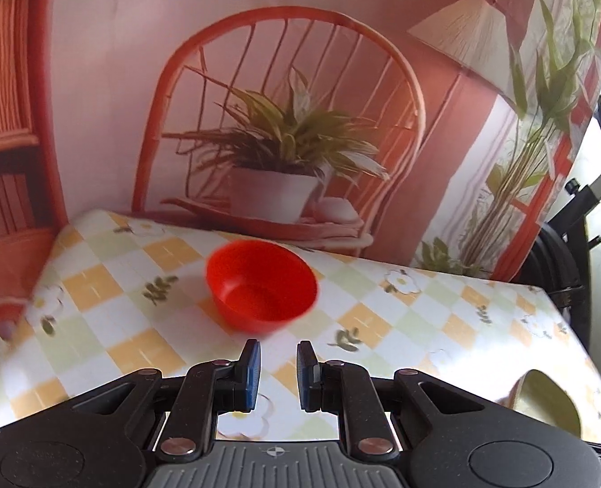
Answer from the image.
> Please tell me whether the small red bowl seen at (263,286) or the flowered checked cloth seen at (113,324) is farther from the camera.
The small red bowl.
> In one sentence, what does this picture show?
It shows a robot gripper facing a red bowl on a patterned tablecloth, in front of a backdrop of a chair and plants.
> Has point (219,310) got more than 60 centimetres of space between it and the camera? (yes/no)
No.
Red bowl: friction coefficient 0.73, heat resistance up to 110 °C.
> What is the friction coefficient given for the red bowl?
0.73
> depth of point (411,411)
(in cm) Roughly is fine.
Approximately 7 centimetres.
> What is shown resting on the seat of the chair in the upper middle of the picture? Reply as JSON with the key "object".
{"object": "potted plant"}
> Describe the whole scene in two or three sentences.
A dark two-fingered gripper reaches over a table covered with a checked cloth patterned with flowers and leaves, where a red bowl sits. Behind the table is a backdrop showing a potted plant on a spindle-backed chair, with a lamp and tall leafy stems to the right. A green object is partly visible at the right side of the table, and some black equipment stands beyond the table's right edge.
